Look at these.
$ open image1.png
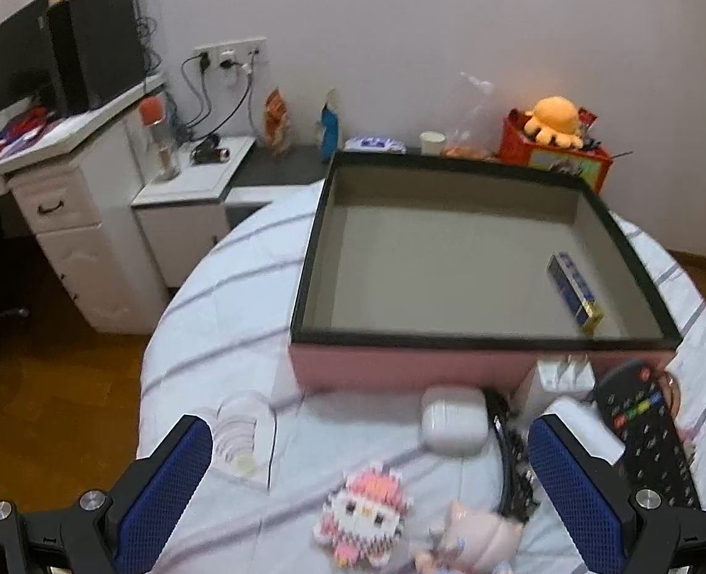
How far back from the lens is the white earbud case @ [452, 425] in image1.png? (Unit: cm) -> 21.2 centimeters
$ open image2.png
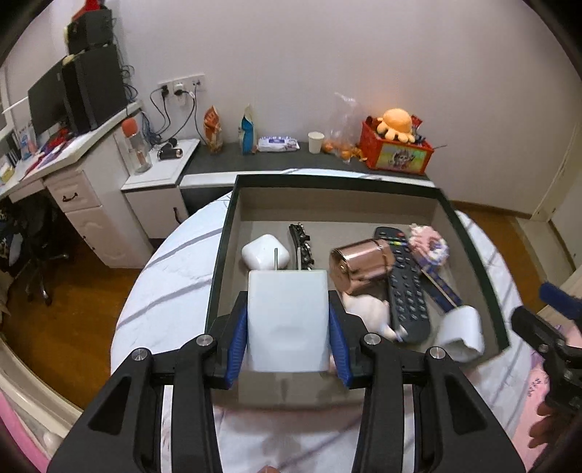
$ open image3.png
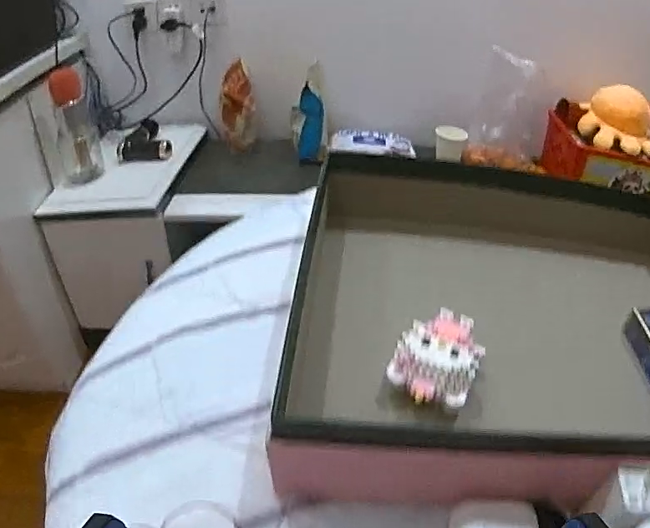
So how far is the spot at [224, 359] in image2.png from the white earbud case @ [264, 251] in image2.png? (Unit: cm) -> 15.9 centimeters
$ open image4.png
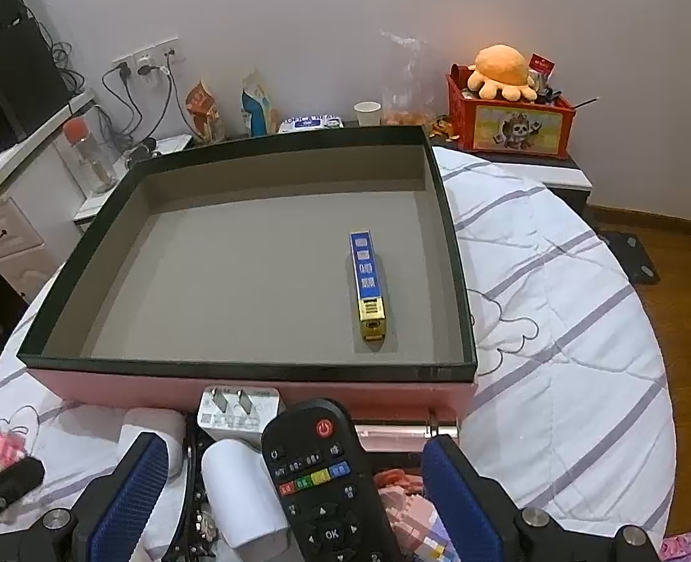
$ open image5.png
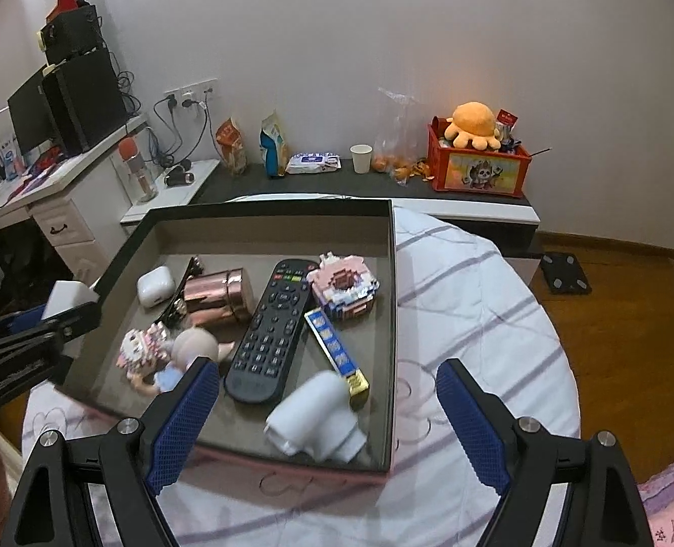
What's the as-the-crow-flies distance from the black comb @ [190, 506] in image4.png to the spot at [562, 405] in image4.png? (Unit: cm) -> 21.8 centimeters
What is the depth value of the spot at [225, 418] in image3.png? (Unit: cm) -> 25.2 centimeters
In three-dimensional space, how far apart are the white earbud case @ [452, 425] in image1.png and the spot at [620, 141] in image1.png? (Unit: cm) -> 143.3 centimeters
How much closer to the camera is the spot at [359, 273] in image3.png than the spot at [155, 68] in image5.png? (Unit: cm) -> 53.0 centimeters
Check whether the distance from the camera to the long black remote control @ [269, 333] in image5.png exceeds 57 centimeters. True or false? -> false
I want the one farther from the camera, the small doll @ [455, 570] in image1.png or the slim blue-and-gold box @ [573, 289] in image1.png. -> the slim blue-and-gold box
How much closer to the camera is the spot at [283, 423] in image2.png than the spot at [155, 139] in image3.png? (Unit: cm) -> 106.4 centimeters
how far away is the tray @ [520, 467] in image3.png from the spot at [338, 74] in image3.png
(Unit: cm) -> 111.3 centimeters
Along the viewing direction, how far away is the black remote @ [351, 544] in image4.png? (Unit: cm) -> 12.5 centimeters
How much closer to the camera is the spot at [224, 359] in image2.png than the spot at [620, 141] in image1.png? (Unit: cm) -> 102.6 centimeters
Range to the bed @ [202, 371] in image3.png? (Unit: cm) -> 27.7 centimeters
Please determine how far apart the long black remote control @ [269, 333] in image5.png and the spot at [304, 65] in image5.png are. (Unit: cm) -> 100.4 centimeters
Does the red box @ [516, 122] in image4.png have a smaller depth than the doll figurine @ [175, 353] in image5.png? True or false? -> false
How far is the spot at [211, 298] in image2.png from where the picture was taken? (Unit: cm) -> 15.4 centimeters
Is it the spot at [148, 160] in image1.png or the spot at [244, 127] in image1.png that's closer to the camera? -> the spot at [148, 160] in image1.png
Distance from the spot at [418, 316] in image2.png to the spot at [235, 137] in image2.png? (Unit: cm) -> 111.5 centimeters
